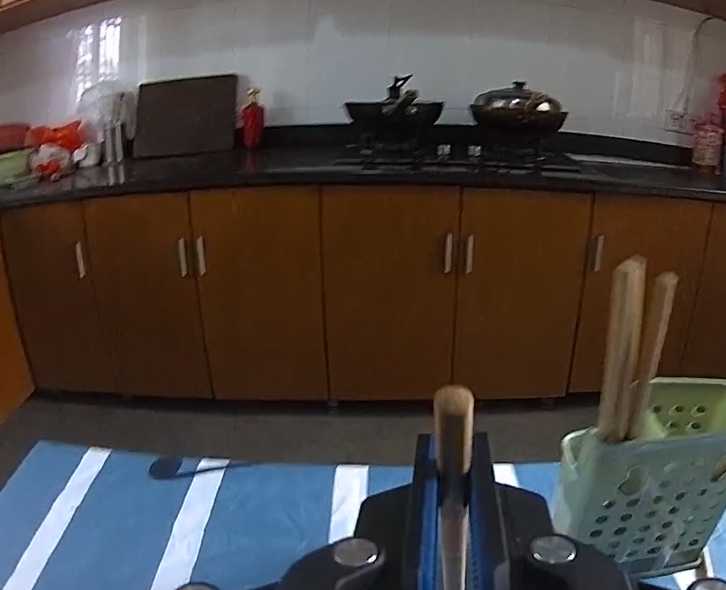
Q: What's the length of the vector from the surface at 425,205 to the counter at 108,181 in feet?
A: 3.1
Q: I want to know how far the counter at 108,181 is from the camera. Give it in feet.
A: 4.7
Q: Check whether the distance from the camera to the surface at 354,67 exceeds 4 feet. Reply YES or NO.
A: YES
Q: I'd like to know which is nearer the camera: the surface at 425,205 or the surface at 25,472.
A: surface at 25,472
Q: The surface at 622,353 is how far from the camera in feet?
A: 0.7
Q: Okay, the surface at 615,10 versus the surface at 338,488: which one's closer to the camera?
A: surface at 338,488
Q: what depth is the surface at 217,18 at
Give it in feet.
A: 5.6
